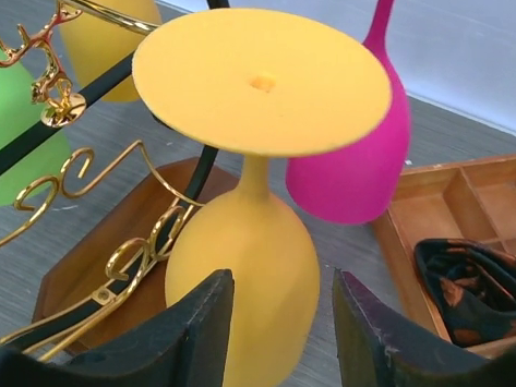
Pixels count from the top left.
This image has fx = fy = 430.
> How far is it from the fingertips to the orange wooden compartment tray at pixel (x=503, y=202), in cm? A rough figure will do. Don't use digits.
Thirty-eight centimetres.
